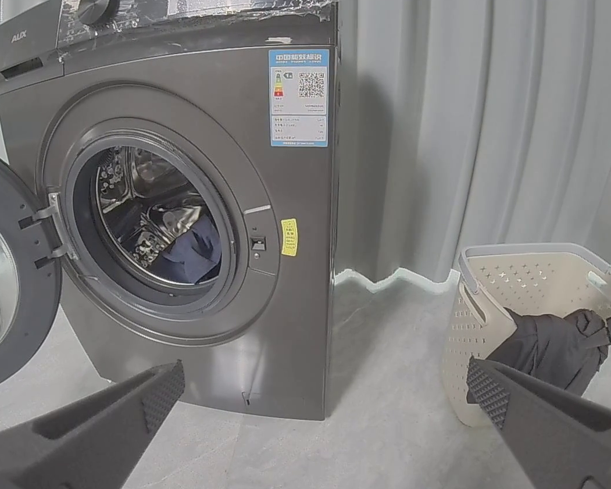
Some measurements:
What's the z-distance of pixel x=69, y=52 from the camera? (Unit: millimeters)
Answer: I'd say 301 millimeters.
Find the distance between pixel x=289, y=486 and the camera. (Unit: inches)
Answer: It's roughly 20.5 inches from the lens.
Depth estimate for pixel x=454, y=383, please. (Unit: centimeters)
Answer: Somewhere near 63.4 centimeters.
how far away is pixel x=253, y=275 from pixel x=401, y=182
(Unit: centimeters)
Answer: 64.6 centimeters
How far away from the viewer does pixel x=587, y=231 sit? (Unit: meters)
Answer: Estimated at 0.878 meters.
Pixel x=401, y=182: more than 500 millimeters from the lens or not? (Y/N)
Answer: Y.
